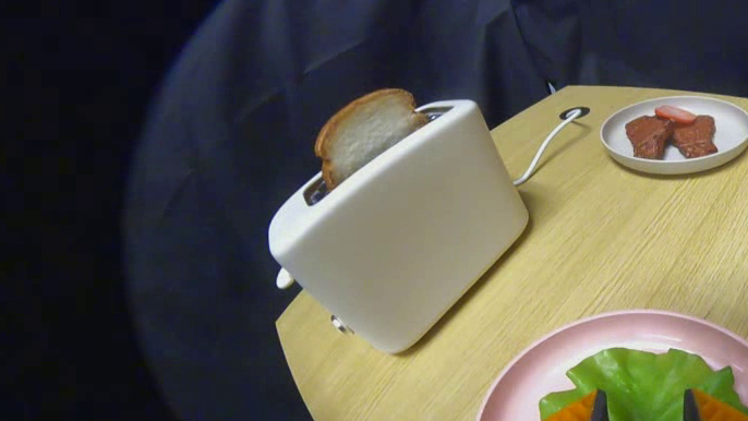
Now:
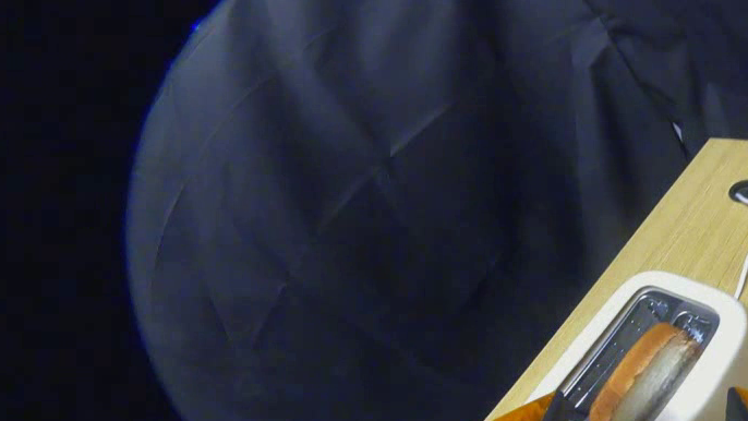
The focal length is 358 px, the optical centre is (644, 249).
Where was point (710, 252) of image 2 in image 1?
[522, 150]
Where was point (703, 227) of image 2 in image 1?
[525, 136]
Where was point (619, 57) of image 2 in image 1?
[514, 20]
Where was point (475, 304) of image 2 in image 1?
hidden
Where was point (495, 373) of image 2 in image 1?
hidden
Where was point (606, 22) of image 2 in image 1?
out of view
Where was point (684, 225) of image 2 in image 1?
[512, 138]
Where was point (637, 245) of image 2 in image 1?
hidden
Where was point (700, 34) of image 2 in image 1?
[585, 2]
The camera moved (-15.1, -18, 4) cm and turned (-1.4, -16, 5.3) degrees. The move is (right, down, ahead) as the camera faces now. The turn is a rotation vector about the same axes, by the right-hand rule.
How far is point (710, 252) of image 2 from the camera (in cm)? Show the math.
Match in image 1: (522, 150)
Lens distortion: too large to triangulate
Depth by eye ~ 51.1 cm
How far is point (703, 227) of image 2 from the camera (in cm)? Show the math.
Match in image 1: (525, 136)
Lens distortion: too large to triangulate
Depth by eye ~ 55.0 cm
